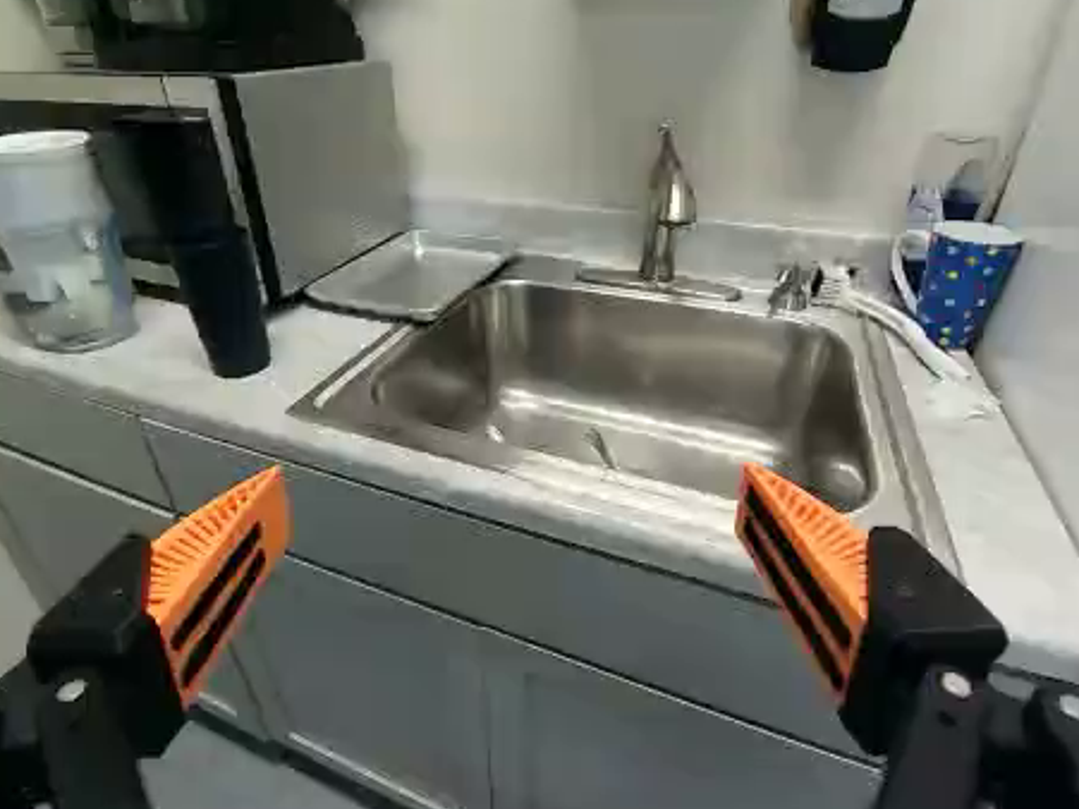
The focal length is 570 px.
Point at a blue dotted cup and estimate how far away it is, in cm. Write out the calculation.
Pixel: (972, 257)
Edges: (895, 248), (996, 299)
Size in the image = sqrt((996 - 895)^2 + (299 - 248)^2) = 113 px
Real size ≈ 13.6 cm
Depth = focal length * real size / size in the image = 570 * 13.6 / 113 = 68.6 cm
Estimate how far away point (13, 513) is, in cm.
100.5
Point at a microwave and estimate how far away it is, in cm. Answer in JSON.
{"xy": [297, 149], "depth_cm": 78.1}
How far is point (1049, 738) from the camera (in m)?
0.10
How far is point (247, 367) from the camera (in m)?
0.68
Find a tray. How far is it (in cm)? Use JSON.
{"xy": [415, 278], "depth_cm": 93.8}
